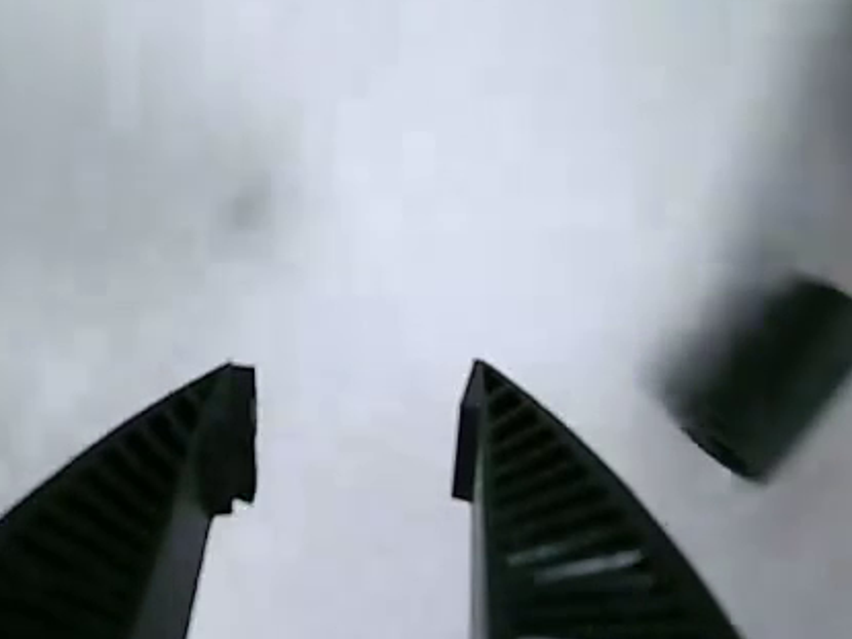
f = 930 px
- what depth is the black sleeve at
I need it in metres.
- Maybe 0.175 metres.
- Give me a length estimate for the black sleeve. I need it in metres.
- Roughly 0.039 metres at its longest.
